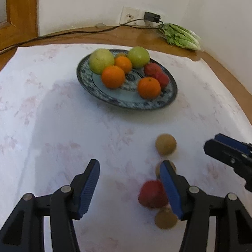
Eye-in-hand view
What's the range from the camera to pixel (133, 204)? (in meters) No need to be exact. 0.12 meters
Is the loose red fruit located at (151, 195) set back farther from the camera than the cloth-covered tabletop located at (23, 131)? no
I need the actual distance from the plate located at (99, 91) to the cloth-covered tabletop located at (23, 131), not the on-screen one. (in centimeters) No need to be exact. 12 centimeters
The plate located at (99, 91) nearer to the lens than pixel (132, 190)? no
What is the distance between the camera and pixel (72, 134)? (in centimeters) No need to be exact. 15 centimeters
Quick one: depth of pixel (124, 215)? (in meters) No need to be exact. 0.12 meters
